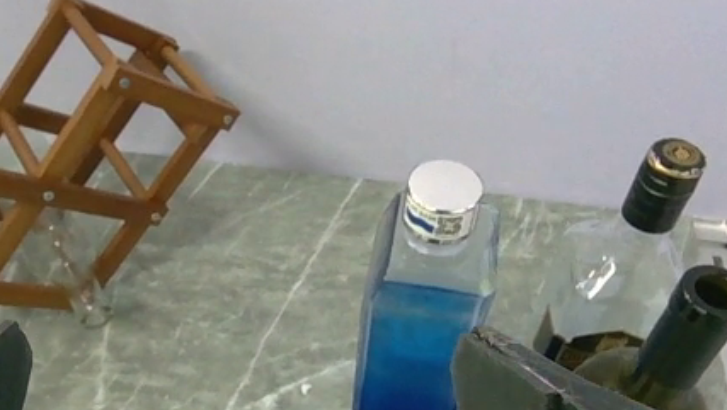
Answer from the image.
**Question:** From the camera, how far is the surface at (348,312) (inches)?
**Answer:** about 26.0 inches

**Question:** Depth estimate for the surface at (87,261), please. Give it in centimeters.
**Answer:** about 61.2 centimeters

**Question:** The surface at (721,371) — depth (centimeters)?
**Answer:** about 64.7 centimeters

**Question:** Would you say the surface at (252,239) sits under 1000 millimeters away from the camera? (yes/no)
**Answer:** yes

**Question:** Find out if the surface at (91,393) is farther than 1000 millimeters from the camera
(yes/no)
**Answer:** no

